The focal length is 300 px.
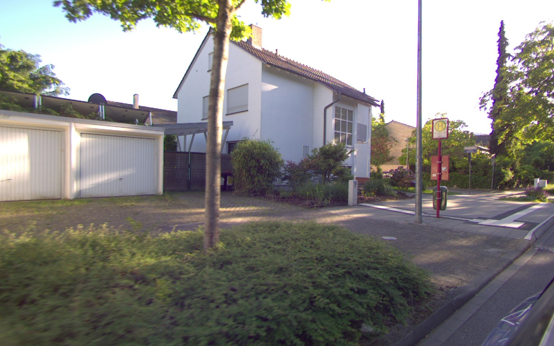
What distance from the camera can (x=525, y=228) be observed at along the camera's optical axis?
7.59m

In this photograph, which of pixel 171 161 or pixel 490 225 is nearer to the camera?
pixel 490 225

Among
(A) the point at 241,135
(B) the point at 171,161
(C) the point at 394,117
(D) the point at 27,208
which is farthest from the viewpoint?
(C) the point at 394,117

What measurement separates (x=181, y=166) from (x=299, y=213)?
6.57 metres

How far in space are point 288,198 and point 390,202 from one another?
4.28 meters

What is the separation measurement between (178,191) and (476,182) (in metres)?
26.9

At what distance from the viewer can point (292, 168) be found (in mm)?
13418

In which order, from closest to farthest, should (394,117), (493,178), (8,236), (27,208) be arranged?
(8,236), (27,208), (493,178), (394,117)

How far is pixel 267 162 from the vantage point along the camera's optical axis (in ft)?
42.0

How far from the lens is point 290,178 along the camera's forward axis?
13.6 metres

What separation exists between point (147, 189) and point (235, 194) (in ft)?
11.3

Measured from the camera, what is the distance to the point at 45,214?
701cm

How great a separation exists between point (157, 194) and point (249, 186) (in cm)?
371

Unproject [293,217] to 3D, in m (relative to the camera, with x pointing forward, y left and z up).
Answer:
(8.17, -0.46, -1.17)

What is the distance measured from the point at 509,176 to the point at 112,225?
31.6 meters

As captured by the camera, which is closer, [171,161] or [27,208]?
[27,208]

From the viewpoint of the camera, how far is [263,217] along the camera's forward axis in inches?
313

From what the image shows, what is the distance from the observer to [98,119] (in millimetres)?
9839

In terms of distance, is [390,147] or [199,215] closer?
[199,215]

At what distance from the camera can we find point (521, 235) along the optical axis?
693 cm

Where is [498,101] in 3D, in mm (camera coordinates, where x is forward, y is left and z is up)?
(29940, -21983, 6859)

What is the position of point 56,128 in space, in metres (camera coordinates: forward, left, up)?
(9.23, 6.92, 1.34)

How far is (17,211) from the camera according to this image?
23.2ft
